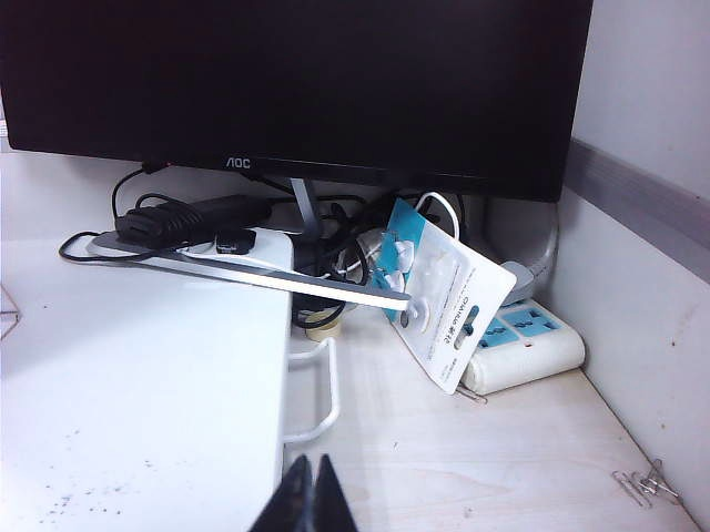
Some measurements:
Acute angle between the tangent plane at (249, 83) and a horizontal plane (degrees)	89
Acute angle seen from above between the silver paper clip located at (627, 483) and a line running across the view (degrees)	73
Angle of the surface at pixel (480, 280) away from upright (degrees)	18
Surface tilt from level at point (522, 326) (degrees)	2
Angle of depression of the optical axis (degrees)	26
